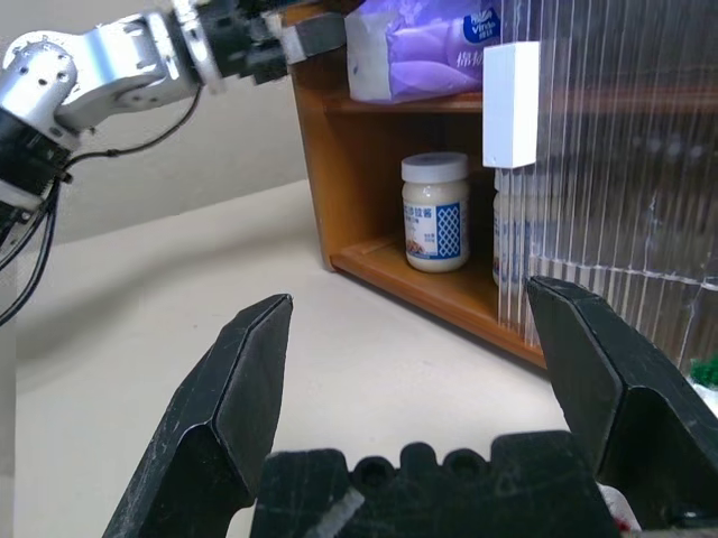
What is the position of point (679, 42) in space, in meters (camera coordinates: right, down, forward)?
(0.127, -0.089, 0.170)

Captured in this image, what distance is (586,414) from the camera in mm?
76

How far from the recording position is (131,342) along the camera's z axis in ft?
1.075

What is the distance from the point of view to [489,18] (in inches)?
9.51

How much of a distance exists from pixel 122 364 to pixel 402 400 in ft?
0.627

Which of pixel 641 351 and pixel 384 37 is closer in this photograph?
pixel 641 351

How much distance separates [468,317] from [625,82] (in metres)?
0.161

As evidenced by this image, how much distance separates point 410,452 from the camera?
6.3 centimetres

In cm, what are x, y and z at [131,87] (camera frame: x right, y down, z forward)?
(-14.9, -12.2, 29.4)

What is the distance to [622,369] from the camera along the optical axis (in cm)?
6.8

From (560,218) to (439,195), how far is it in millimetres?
123

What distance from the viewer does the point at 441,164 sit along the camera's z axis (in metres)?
0.335

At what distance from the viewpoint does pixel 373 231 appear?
1.460 feet

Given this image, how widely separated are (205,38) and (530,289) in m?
0.282

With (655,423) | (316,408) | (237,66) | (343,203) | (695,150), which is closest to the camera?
(655,423)

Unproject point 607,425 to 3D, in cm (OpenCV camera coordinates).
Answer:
(4.0, 2.5, 6.9)

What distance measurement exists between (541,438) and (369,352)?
243 mm

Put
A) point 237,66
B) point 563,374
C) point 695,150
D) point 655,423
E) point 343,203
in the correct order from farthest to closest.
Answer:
1. point 343,203
2. point 237,66
3. point 695,150
4. point 563,374
5. point 655,423

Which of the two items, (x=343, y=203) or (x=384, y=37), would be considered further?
(x=343, y=203)

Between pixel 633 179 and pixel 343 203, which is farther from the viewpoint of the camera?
pixel 343 203

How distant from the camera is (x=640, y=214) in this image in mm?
198

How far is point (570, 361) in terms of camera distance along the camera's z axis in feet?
0.275

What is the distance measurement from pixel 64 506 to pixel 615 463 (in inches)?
8.98
